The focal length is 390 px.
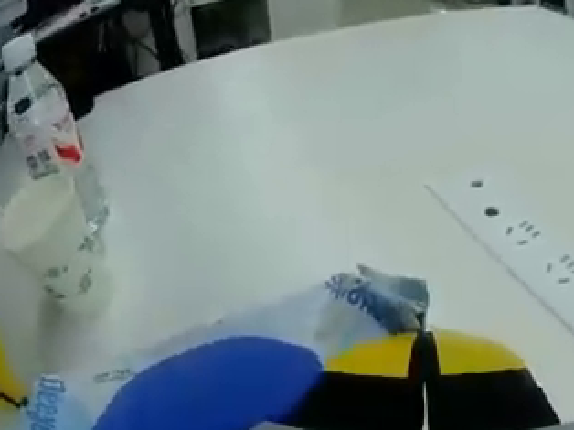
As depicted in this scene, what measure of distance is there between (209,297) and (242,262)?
0.04m

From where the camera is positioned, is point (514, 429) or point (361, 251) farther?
point (361, 251)

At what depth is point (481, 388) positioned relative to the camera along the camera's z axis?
0.07m

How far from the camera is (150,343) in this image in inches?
9.53

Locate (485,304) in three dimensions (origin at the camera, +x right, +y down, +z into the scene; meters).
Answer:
(0.116, 0.058, 0.210)

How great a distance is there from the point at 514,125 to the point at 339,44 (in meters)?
0.33

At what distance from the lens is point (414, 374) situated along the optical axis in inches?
3.54

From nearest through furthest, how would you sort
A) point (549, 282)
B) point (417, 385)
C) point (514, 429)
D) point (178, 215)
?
point (514, 429) → point (417, 385) → point (549, 282) → point (178, 215)

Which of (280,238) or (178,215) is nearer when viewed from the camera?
(280,238)

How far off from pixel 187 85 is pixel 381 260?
1.381 feet

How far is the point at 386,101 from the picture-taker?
0.41 meters

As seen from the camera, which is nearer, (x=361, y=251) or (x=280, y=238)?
(x=361, y=251)

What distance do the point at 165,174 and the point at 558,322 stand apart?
0.36 meters

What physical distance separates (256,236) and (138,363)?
131 millimetres

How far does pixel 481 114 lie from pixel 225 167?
267 mm

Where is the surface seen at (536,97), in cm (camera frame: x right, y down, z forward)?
(28.2, -13.4, 36.4)

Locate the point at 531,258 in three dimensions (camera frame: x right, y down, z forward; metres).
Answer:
(0.160, 0.034, 0.222)

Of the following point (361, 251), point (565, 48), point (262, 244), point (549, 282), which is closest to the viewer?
point (549, 282)

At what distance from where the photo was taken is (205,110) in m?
0.47

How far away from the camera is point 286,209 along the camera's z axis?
0.31 metres

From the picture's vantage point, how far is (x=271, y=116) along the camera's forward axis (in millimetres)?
426

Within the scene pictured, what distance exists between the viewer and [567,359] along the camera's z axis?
16.7cm

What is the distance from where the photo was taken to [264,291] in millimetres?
256
